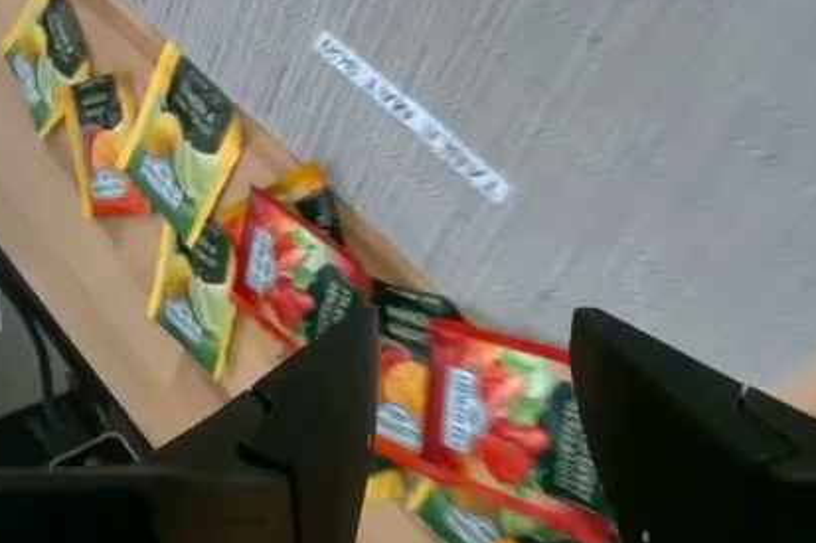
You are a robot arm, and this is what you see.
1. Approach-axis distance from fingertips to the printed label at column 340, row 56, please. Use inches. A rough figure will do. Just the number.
6
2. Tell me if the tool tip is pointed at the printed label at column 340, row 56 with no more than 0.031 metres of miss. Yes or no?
no
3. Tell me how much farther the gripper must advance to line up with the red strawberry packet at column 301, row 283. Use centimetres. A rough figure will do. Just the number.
15
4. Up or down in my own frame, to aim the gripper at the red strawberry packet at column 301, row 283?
down
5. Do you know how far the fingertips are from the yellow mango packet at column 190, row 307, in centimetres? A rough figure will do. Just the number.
26
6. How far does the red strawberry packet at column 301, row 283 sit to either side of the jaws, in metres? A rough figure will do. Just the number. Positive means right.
-0.06
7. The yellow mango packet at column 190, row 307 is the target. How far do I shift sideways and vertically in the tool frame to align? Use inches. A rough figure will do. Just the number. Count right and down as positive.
[-5, 4]
